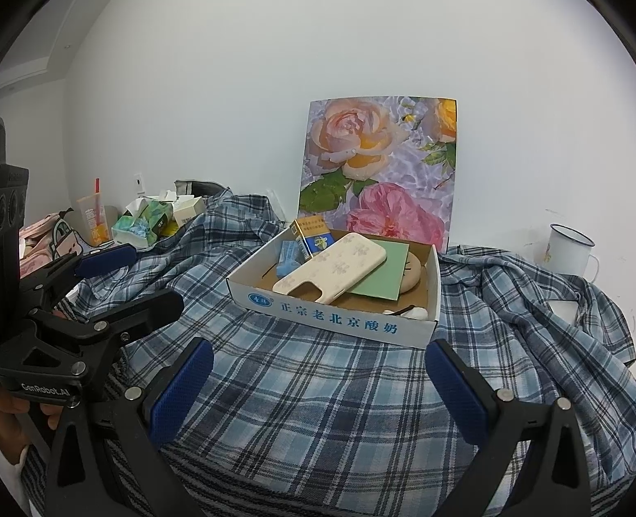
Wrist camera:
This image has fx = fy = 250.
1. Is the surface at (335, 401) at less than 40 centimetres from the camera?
yes
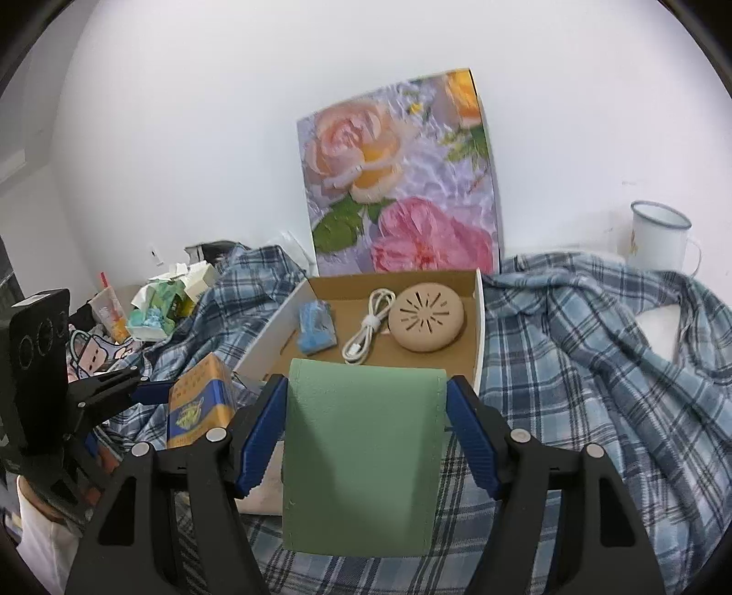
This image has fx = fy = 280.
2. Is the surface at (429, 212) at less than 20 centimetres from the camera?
no
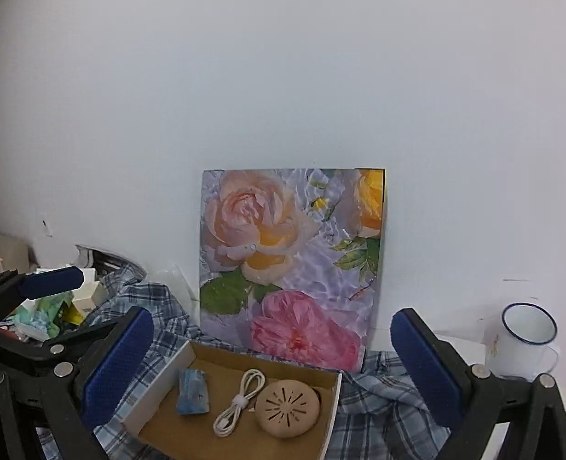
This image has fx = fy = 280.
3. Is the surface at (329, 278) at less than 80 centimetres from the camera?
yes
